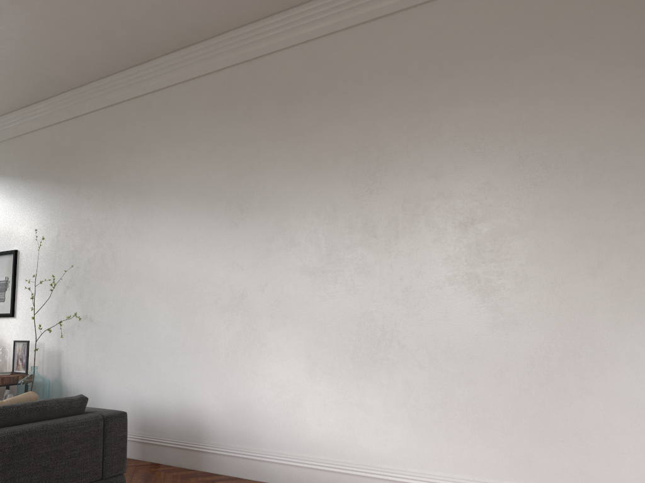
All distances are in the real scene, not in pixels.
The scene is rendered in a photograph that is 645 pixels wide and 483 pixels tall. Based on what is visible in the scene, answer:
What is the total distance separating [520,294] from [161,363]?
3376mm

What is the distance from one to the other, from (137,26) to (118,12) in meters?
0.26

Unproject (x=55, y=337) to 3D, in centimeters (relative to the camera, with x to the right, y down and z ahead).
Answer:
(-299, 94, 624)

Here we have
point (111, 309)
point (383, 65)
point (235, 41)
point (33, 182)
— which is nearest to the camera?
point (383, 65)

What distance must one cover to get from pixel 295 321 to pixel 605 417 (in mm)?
2297

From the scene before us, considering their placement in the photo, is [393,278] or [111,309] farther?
[111,309]

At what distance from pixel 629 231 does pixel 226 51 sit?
3.75m

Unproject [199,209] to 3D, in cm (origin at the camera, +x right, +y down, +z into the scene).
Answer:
(-115, -41, 523)

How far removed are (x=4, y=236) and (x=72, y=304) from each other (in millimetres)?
1710

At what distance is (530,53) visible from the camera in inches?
147

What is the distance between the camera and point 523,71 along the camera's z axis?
3.75m

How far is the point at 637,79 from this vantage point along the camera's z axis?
11.1 ft

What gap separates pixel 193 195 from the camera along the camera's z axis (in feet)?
17.4

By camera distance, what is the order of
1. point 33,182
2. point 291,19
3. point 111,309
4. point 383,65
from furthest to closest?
point 33,182 → point 111,309 → point 291,19 → point 383,65

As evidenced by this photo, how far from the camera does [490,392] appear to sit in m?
3.67

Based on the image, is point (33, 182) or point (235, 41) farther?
point (33, 182)

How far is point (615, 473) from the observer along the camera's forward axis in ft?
10.7

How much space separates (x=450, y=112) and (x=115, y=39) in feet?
11.0

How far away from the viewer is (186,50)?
5.48 metres

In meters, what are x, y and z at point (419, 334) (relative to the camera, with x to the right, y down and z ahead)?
(0.69, 0.58, 3.97)

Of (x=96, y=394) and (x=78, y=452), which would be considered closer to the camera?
(x=78, y=452)

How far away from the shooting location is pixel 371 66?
4384 millimetres

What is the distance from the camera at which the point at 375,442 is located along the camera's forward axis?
13.4 ft
